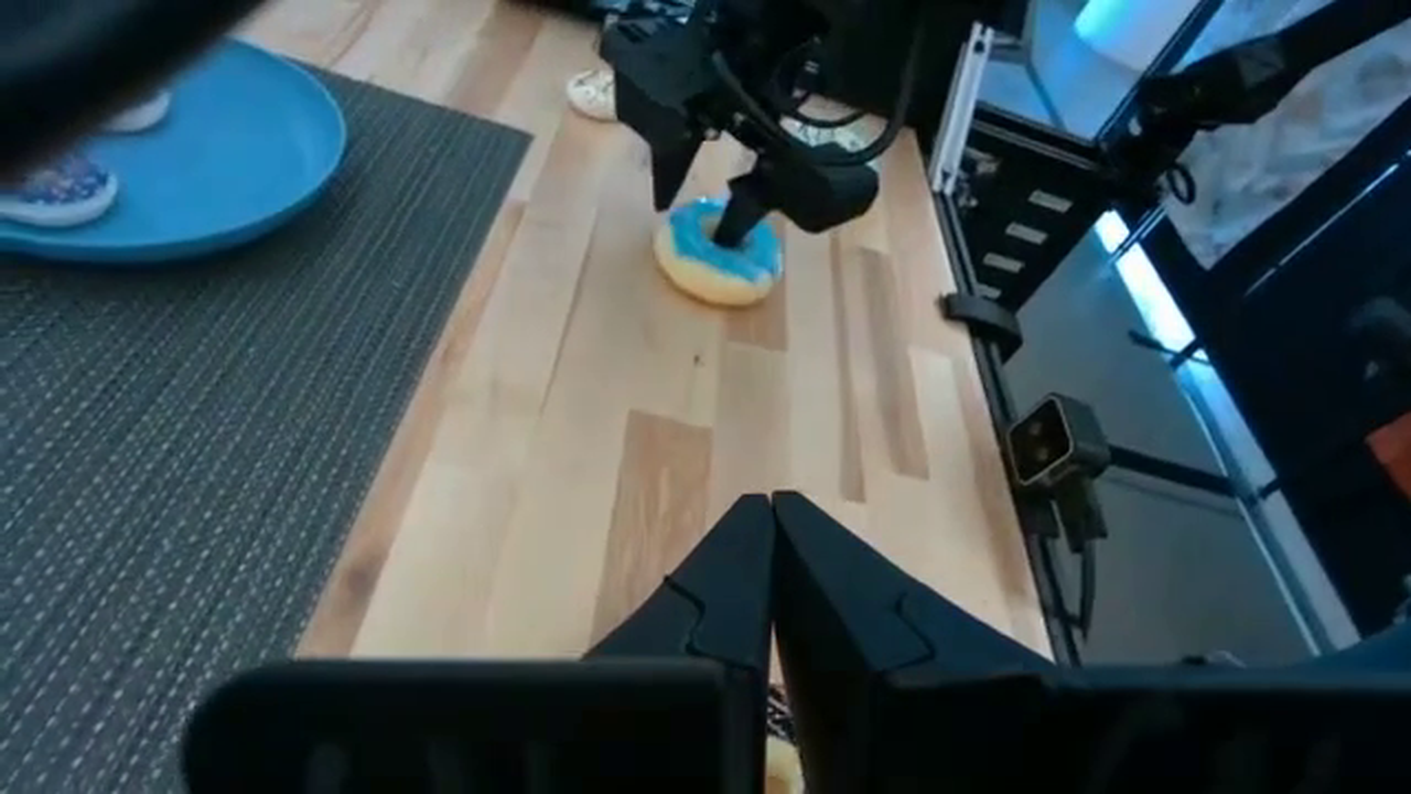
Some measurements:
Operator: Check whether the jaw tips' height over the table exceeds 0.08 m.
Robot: yes
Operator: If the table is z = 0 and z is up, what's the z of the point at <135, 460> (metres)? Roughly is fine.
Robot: 0.00
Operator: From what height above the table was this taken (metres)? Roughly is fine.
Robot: 0.29
